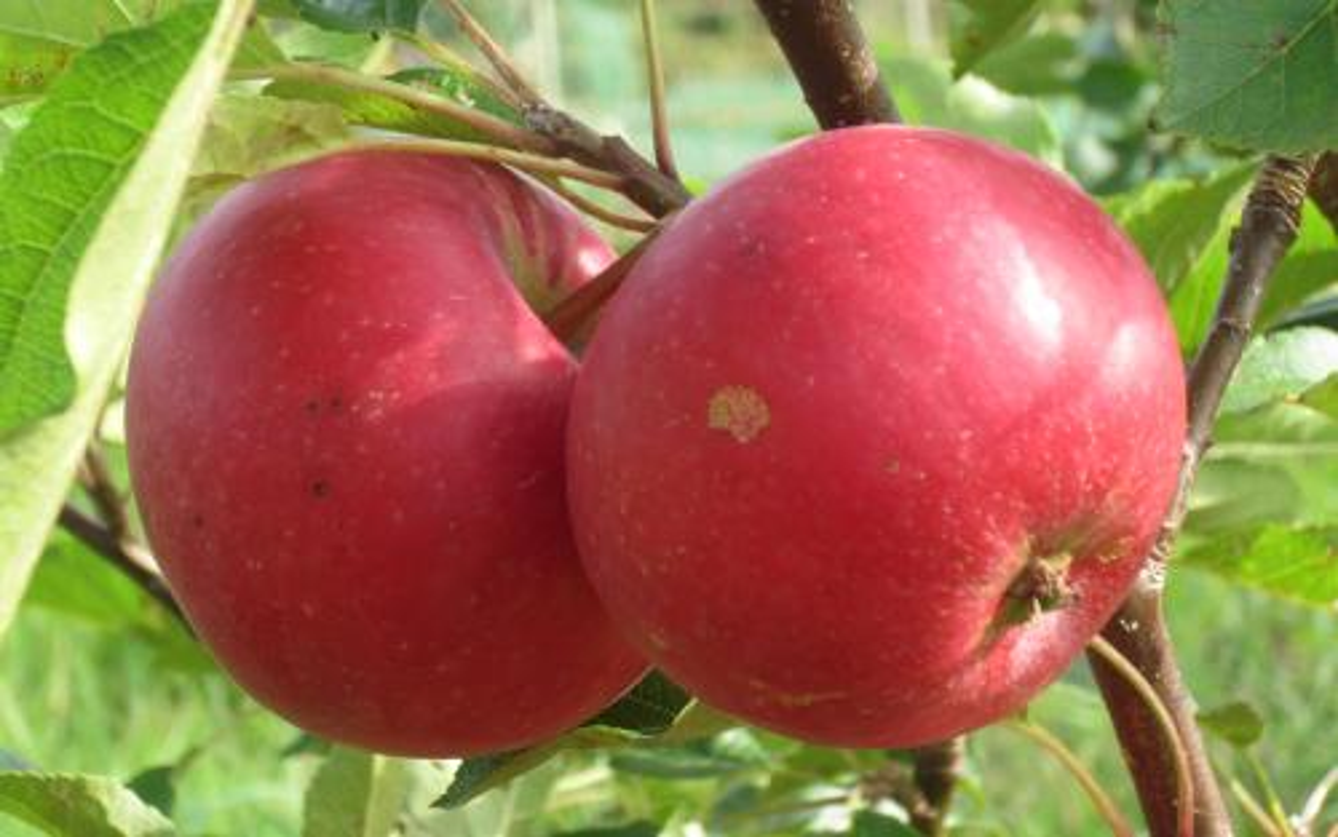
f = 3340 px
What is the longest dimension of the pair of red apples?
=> 12.7 cm
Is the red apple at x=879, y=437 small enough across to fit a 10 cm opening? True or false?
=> True
